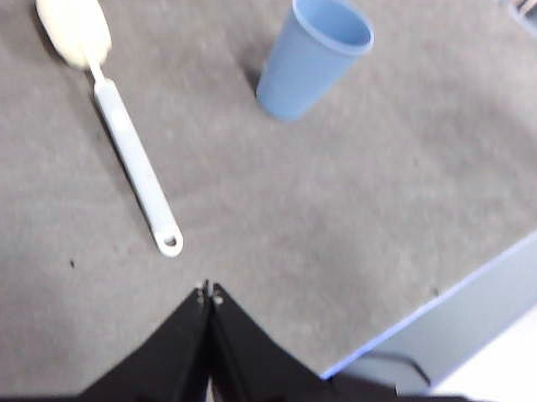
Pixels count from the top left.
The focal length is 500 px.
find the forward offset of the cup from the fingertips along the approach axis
14.7 inches.
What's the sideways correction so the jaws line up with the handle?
2.0 inches left.
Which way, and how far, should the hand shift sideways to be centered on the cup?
3.3 inches right.
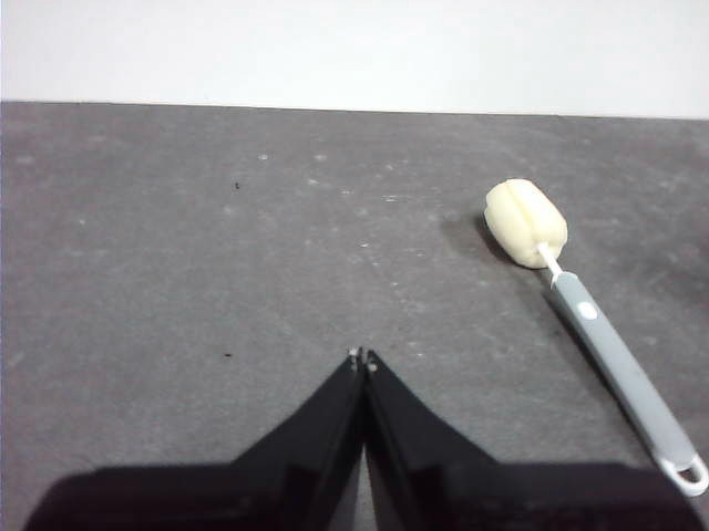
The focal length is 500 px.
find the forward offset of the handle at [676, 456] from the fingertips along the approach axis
4.0 inches.
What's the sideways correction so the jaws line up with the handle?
6.2 inches right.
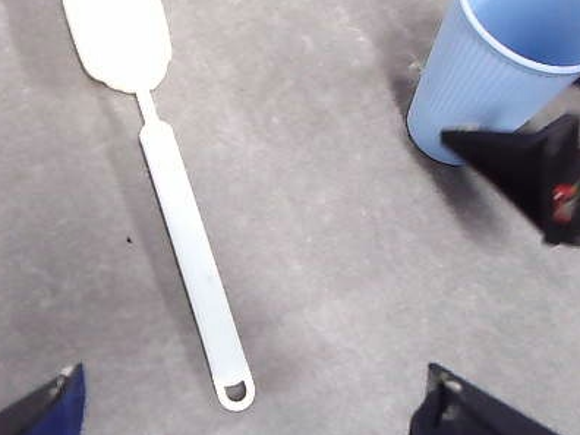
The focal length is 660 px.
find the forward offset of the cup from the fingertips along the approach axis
11.8 inches.
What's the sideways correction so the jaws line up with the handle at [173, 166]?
1.8 inches left.
